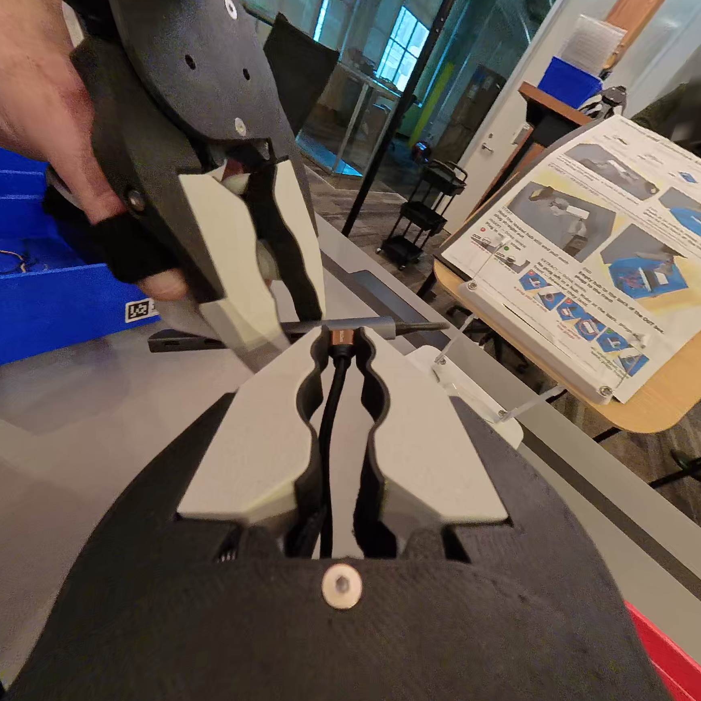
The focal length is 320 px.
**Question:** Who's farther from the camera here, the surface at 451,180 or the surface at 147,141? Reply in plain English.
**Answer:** Between the surface at 451,180 and the surface at 147,141, the one lying at greater depth is the surface at 451,180.

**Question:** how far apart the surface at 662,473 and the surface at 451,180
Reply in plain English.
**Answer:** As the crow flies, the surface at 662,473 to the surface at 451,180 is 2388 millimetres.

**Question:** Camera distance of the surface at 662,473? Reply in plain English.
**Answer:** From the viewpoint of this photo, the surface at 662,473 is 2175 millimetres away.

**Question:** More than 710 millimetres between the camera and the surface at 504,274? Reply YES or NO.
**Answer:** NO

